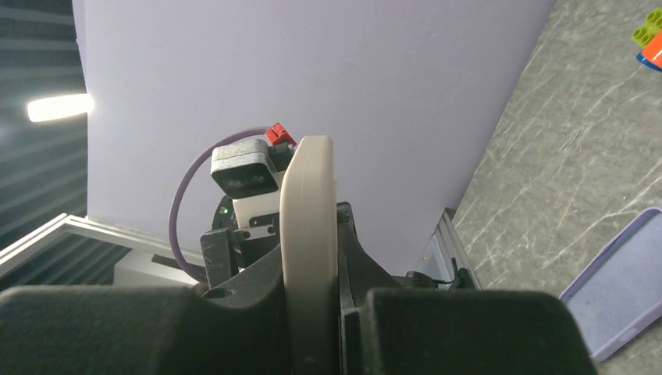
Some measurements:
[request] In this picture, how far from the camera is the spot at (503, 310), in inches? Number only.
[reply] 1.3
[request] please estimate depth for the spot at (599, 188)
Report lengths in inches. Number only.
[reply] 15.0
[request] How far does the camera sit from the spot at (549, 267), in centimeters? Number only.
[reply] 42.4
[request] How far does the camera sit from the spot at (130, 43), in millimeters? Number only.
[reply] 690
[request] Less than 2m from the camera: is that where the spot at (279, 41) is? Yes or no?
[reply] Yes
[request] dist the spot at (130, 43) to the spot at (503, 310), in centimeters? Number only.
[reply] 84.9
